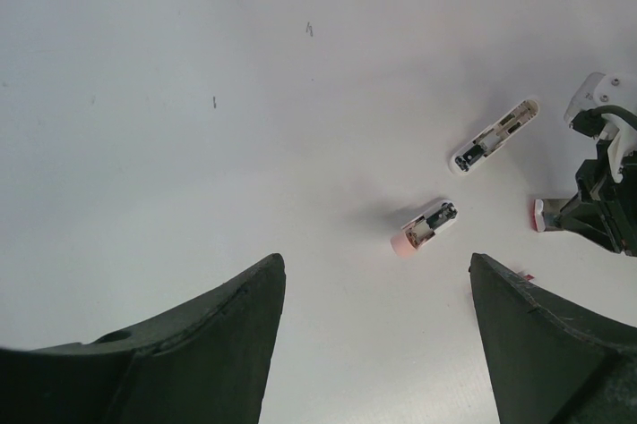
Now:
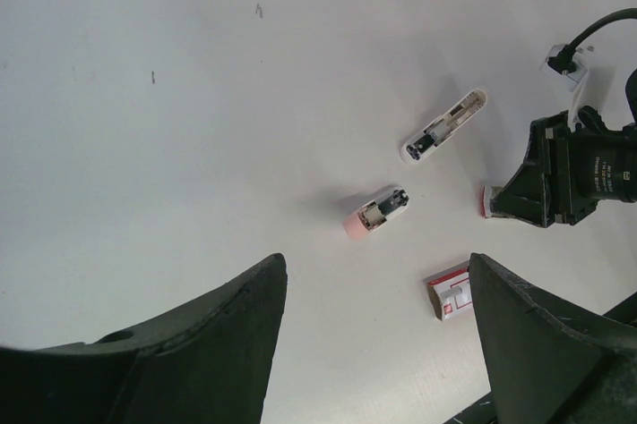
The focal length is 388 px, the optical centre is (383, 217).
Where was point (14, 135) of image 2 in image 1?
[102, 162]
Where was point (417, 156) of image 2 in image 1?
[465, 167]
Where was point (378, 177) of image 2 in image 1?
[426, 190]
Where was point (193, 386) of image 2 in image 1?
on the gripper
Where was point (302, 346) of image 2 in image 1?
[352, 356]
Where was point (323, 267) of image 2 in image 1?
[372, 280]
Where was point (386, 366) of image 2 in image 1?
[433, 378]
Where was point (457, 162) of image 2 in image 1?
[507, 172]
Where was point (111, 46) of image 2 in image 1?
[179, 76]
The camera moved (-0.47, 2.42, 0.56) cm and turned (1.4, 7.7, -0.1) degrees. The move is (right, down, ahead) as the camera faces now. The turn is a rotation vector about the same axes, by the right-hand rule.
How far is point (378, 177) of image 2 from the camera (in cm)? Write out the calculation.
In image 1: (426, 190)
Lens distortion: small
Corrected for the turn = (426, 190) rotated by (-1.4, -7.7, 0.1) degrees = (374, 200)
Shift in y = 200 - 177 = 23 px
Pixels from centre = 200 - 217 = -17 px
Depth = (focal length * move down - pixels from centre * move ahead) / shift = (388 * 2.42 - (-17) * 0.56) / 23 = (938.96 - (-9.52)) / 23 = 948.48 / 23 = 41.2 cm
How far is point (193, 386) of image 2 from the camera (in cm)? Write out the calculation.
In image 1: it moves with the camera, so can't triangulate
Depth by eye: about 7.5 cm
